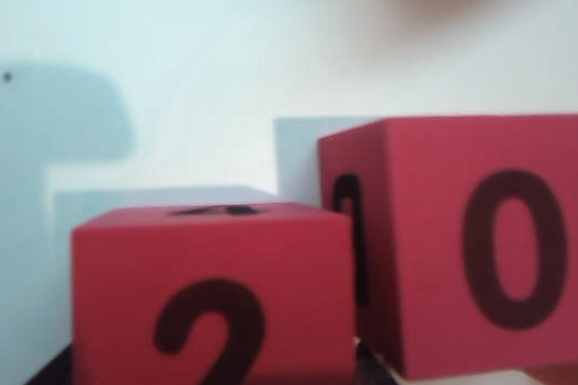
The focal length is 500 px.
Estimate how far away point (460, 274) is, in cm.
9.7
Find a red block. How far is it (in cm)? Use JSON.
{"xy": [480, 219], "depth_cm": 9.9}
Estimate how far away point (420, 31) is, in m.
0.152
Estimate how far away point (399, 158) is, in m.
0.097
